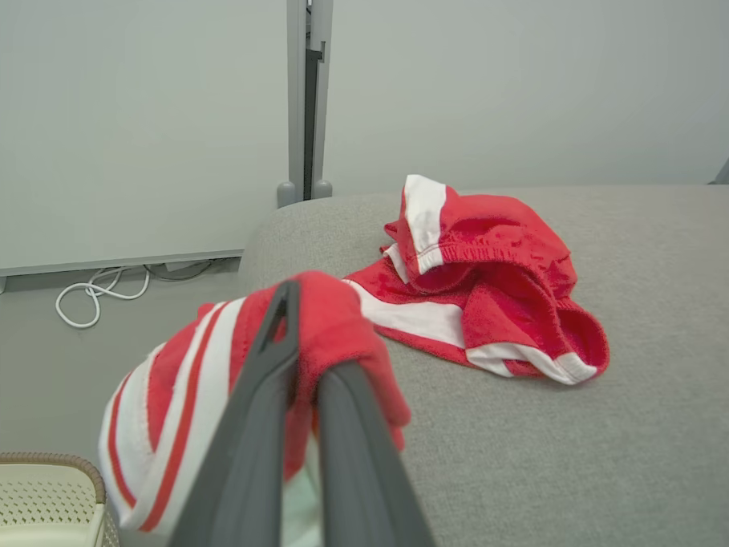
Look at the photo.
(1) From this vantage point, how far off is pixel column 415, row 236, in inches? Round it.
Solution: approximately 13 inches
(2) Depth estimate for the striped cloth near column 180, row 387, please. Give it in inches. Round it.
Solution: approximately 4 inches
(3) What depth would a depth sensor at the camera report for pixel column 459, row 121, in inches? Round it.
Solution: approximately 32 inches
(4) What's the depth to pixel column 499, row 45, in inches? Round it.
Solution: approximately 29 inches
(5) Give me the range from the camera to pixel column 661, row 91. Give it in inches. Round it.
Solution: approximately 35 inches
